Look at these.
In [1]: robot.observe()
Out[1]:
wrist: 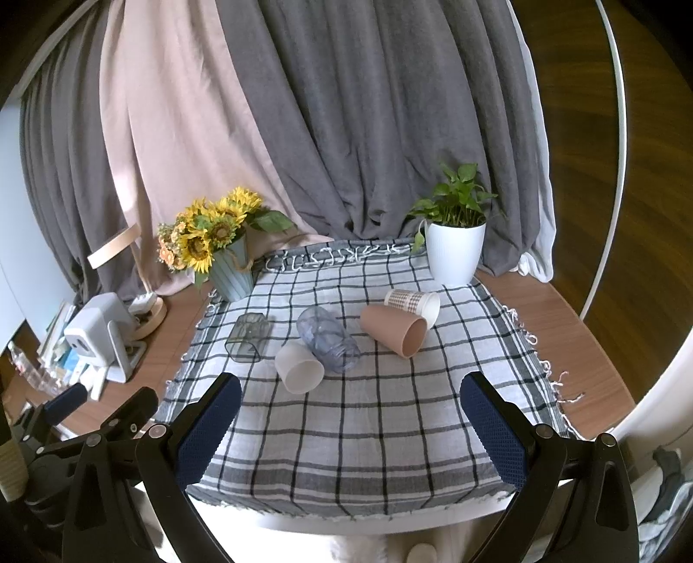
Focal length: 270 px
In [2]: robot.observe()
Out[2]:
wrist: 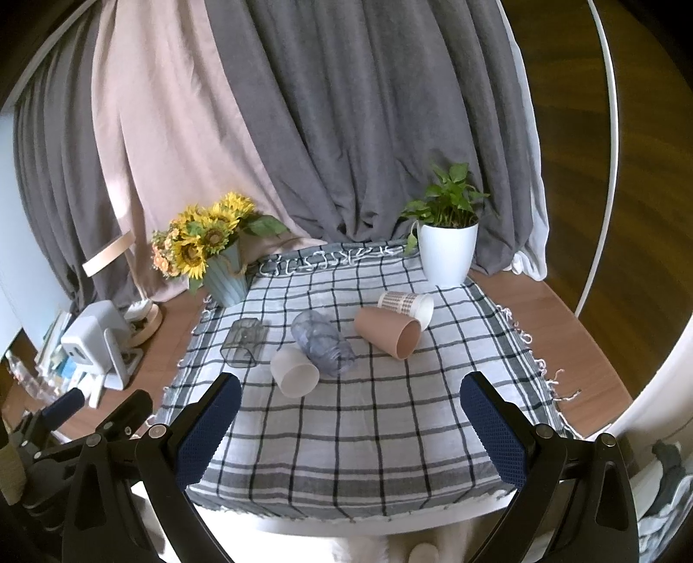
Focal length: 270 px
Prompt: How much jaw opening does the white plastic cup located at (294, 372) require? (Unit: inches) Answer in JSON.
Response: {"result_in": 3.4}

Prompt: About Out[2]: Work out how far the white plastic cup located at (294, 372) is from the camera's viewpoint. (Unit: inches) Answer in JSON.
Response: {"result_in": 15.3}

